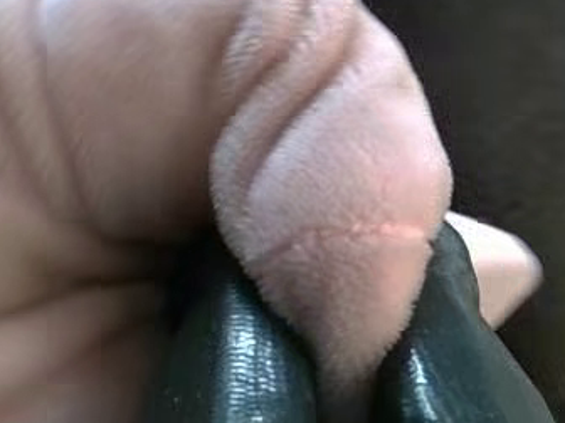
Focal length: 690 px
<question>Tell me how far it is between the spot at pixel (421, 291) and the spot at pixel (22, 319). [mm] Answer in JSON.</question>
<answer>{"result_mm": 47}</answer>
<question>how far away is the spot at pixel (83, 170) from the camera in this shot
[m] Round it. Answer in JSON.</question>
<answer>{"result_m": 0.08}</answer>
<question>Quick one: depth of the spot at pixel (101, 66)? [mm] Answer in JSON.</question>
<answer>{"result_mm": 75}</answer>
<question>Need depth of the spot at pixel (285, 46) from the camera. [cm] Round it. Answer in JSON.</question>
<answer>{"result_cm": 7}</answer>
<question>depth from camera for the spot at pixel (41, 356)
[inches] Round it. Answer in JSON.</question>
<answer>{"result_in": 3}</answer>
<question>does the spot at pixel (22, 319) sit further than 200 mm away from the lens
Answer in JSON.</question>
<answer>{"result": false}</answer>
